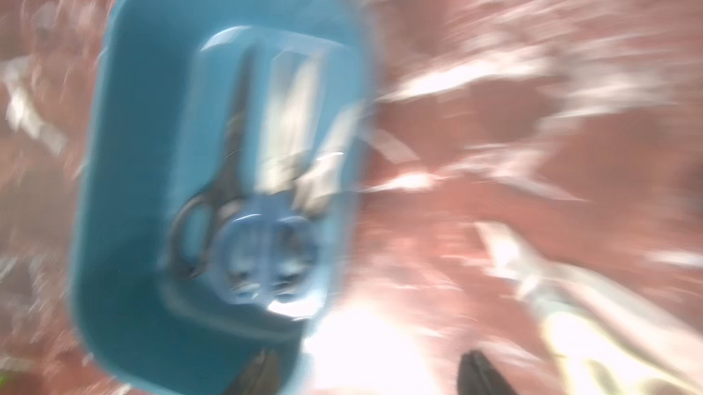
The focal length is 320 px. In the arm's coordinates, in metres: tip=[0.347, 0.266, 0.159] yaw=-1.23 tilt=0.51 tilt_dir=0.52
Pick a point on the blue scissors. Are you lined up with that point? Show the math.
Blue scissors: pixel (266, 242)
Going straight down, the gripper lands at: (386, 265)
Offset right in the image ≈ -0.084 m
Offset up in the image ≈ 0.018 m
Image right, in the arm's axes = (cos(yaw), sin(yaw)) = (cos(-1.23), sin(-1.23)) = (0.334, -0.942)
Image up, in the arm's axes = (-sin(yaw), cos(yaw)) = (0.942, 0.334)
Move = offset right · image right + offset up · image up = -0.084 · (0.334, -0.942) + 0.018 · (0.942, 0.334) = (-0.011, 0.085) m
New position = tip + move = (0.347, 0.266) + (-0.011, 0.085) = (0.336, 0.351) m
Distance to move = √((-0.011)² + 0.085²) = 0.086 m
Lined up (within 0.02 m)? 0.086 ≥ 0.02, so no
